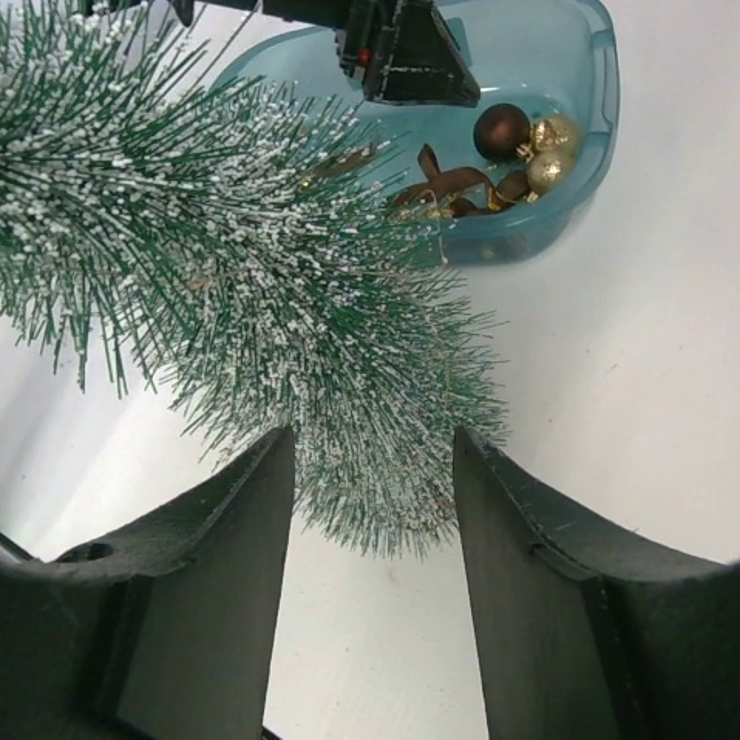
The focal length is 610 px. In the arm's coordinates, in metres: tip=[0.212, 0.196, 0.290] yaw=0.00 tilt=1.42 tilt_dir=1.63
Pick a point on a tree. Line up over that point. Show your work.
Tree: at (212, 230)
Spot straight below the gripper: (532, 607)
Offset right in the image ~ -0.018 m
Offset up in the image ~ 0.033 m
Image right, in the arm's axes = (cos(yaw), sin(yaw)) = (cos(0.00), sin(0.00)) = (1.000, 0.000)
Image up, in the arm's axes = (-sin(yaw), cos(yaw)) = (0.000, 1.000)
Move = offset right * image right + offset up * image up = -0.018 * (1.000, 0.000) + 0.033 * (0.000, 1.000) = (-0.018, 0.033) m
New position = tip + move = (0.212, 0.196) + (-0.018, 0.033) = (0.194, 0.229) m
Length of the move = sqrt((-0.018)**2 + 0.033**2) = 0.038 m
Already lined up (within 0.02 m)? 0.038 >= 0.02, so no
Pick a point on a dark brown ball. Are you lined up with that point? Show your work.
Dark brown ball: at (501, 128)
Spot straight below the gripper: (532, 607)
Offset right in the image ~ 0.030 m (measured in the arm's xy plane; from this camera angle, the point appears left of the landing spot)
Offset up in the image ~ 0.360 m
Image right, in the arm's axes = (cos(yaw), sin(yaw)) = (cos(0.00), sin(0.00)) = (1.000, 0.000)
Image up, in the arm's axes = (-sin(yaw), cos(yaw)) = (0.000, 1.000)
Move = offset right * image right + offset up * image up = 0.030 * (1.000, 0.000) + 0.360 * (0.000, 1.000) = (0.030, 0.360) m
New position = tip + move = (0.212, 0.196) + (0.030, 0.360) = (0.242, 0.556) m
Length of the move = sqrt(0.030**2 + 0.360**2) = 0.361 m
Lined up (within 0.02 m)? 0.361 >= 0.02, so no
